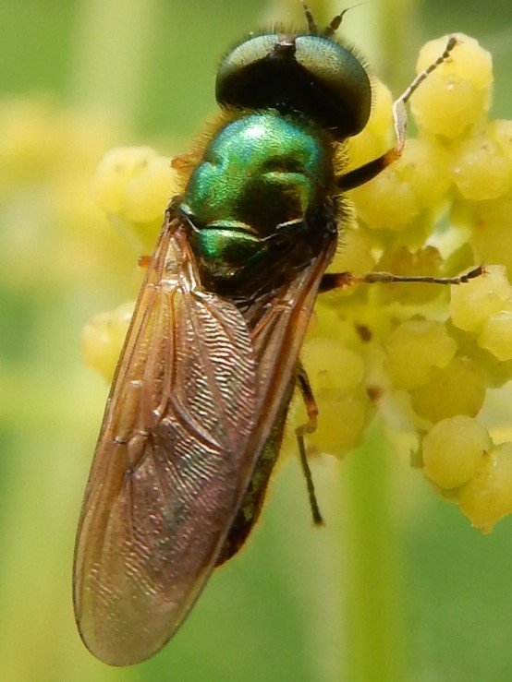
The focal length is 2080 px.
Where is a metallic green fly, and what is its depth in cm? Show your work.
Location: (222, 335)
Edges: (111, 663), (337, 17)
Size in the image = sqrt((337 - 111)**2 + (663 - 17)**2) = 684 px
True size ~ 1.1 cm
Depth = focal length * true size / size in the image = 2080 * 1.1 / 684 = 3.3 cm
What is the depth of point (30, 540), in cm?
4.3
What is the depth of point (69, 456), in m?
0.045
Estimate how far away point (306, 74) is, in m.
0.035
